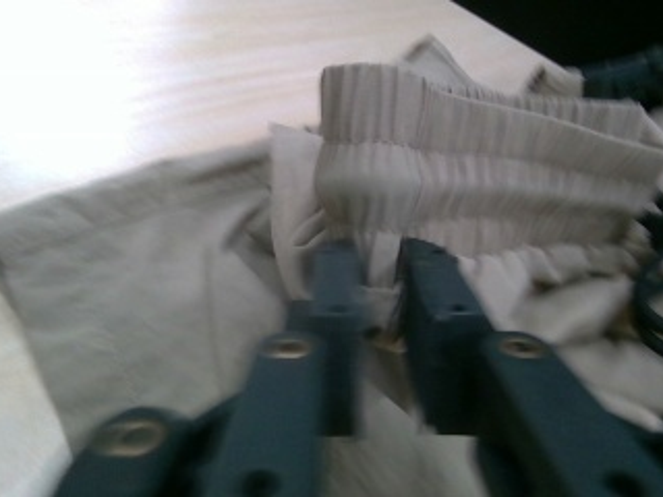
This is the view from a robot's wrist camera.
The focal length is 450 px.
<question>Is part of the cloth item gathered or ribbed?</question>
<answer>Yes, it is.</answer>
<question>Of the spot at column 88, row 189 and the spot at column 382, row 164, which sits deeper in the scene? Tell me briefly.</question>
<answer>The spot at column 88, row 189 is further.</answer>
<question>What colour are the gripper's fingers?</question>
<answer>Dark grey or black</answer>
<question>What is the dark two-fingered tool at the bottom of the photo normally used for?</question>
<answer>Gripping and picking up objects</answer>
